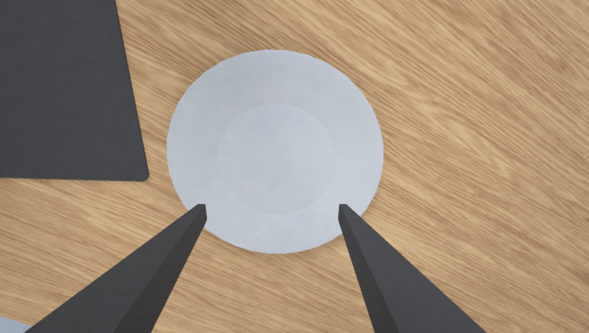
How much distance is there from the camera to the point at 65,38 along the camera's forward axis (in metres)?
0.226

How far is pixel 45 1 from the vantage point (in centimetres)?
21.5

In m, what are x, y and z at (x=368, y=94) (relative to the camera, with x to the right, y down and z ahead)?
(0.076, -0.074, 0.249)

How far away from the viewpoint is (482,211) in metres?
0.302

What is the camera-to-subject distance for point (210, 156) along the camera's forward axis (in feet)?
0.868

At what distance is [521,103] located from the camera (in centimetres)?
25.4

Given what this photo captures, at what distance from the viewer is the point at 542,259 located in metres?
0.330

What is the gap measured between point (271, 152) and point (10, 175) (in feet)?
0.976

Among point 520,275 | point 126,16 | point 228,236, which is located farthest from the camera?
point 520,275

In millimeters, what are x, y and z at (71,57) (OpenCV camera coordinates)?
(-213, -104, 231)

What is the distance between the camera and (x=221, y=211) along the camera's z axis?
284 mm

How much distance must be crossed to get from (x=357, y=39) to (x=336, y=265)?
0.274 m

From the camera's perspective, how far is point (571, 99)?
253 mm

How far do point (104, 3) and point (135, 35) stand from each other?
1.25 inches

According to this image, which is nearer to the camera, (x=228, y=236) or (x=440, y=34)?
(x=440, y=34)

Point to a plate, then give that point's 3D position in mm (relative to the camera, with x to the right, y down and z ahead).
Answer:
(274,150), at (-22, -18, 265)

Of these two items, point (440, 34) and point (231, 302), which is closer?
point (440, 34)

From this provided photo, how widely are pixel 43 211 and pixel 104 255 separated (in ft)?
0.285
